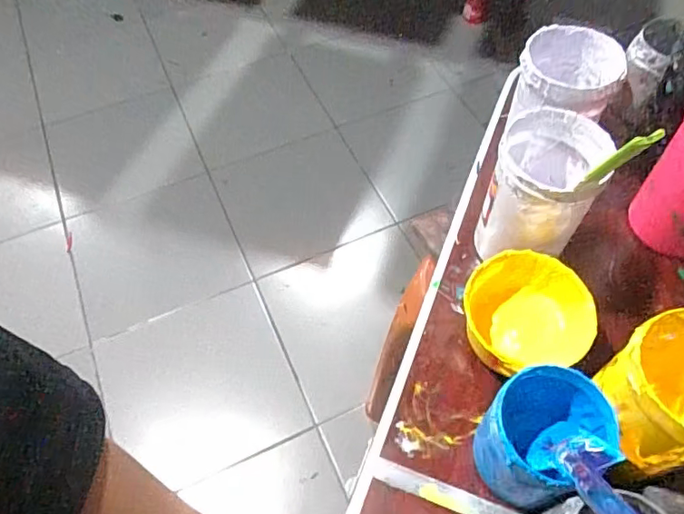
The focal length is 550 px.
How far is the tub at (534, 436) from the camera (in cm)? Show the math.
Edge pixels: (479, 476), (604, 395)
Physical size: about 11.7 cm
Apparent size = sqrt((604 - 479)^2 + (476 - 395)^2) = 149 px
Distance = focal length * physical size / apparent size = 550 * 11.7 / 149 = 43.2 cm
